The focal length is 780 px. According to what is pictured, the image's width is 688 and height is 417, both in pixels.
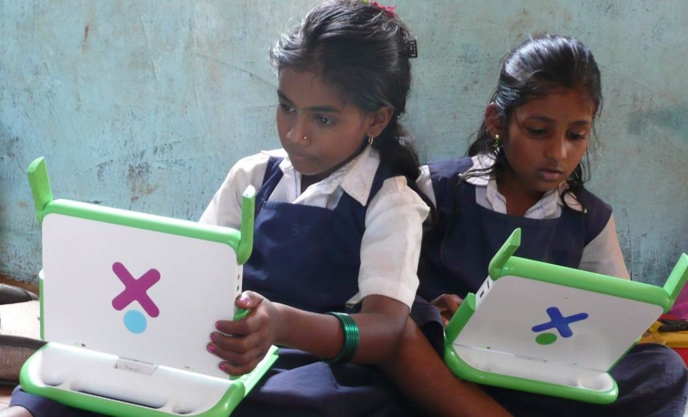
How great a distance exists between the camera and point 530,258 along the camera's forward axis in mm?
1639

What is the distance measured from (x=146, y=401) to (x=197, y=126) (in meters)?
1.07

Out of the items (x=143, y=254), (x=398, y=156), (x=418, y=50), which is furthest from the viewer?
(x=418, y=50)

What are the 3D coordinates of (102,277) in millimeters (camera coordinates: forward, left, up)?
(1083, 334, -96)

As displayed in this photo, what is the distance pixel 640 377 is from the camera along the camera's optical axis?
4.58ft

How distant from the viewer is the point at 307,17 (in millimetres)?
1497

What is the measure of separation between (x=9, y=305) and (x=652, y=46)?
171 cm

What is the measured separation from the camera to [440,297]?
160 cm

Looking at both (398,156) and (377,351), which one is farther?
(398,156)

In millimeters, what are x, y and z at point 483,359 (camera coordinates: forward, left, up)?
(1331, -237, -257)

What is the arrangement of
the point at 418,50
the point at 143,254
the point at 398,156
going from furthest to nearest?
the point at 418,50
the point at 398,156
the point at 143,254

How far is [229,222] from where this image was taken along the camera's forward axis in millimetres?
1611

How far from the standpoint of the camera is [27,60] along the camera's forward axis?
2.13 meters

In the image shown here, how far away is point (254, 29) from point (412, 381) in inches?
40.2

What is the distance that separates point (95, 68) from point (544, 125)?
120 centimetres

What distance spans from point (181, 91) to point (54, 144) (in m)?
0.43

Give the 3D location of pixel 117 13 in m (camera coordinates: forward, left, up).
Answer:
(2.04, 0.59, 0.51)

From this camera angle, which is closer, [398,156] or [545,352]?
[545,352]

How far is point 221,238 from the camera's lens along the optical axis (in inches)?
40.5

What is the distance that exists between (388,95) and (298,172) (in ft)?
0.75

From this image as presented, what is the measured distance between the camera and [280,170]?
1.57 metres

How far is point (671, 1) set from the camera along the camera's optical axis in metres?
1.82
